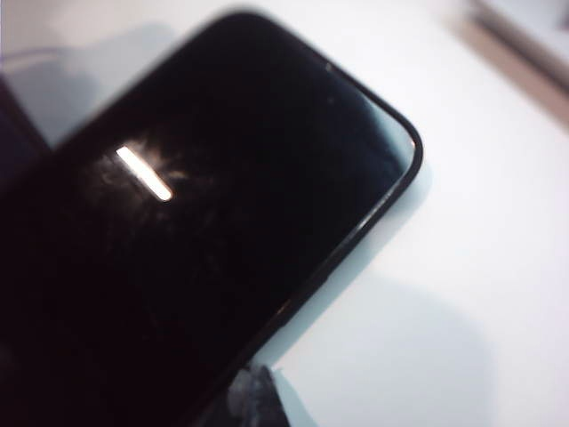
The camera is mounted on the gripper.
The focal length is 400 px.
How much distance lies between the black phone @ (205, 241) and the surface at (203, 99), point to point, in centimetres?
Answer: It comes to 5.0 cm.
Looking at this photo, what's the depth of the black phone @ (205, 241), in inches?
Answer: It's about 4.6 in away.
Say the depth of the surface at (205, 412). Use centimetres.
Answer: 10.3 cm from the camera.
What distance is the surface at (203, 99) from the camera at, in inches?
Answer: Around 5.4 in.
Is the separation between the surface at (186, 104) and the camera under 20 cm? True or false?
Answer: True
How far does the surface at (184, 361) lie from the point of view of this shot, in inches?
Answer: I'd say 4.2 in.
